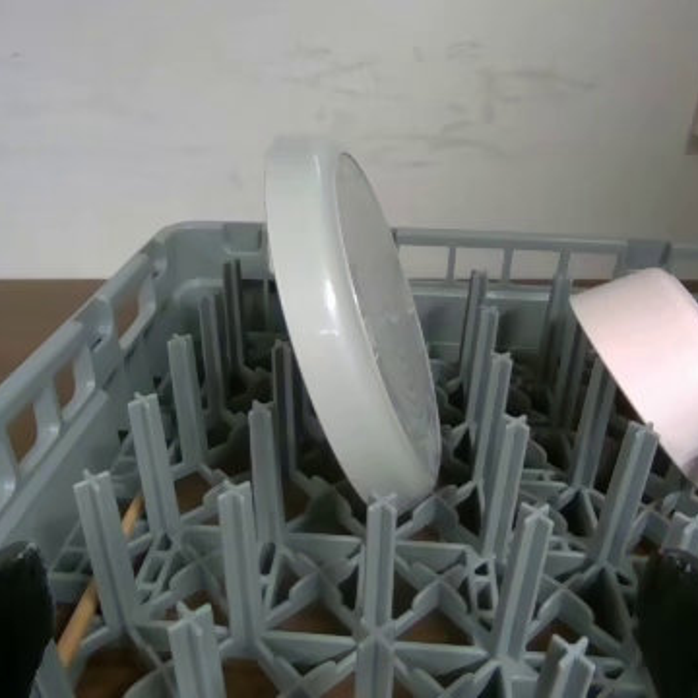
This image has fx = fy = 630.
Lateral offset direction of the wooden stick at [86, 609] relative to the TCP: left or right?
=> left
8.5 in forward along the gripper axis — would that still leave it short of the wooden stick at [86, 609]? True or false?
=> false
